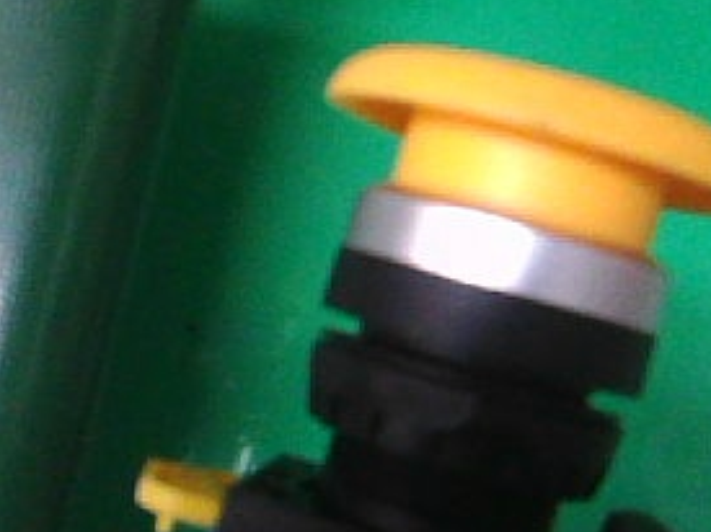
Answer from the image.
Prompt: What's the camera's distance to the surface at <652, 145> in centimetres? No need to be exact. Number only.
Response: 10

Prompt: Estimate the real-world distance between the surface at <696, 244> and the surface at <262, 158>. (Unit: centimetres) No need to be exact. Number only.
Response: 8

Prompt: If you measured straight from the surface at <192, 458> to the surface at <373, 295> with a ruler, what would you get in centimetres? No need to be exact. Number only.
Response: 12

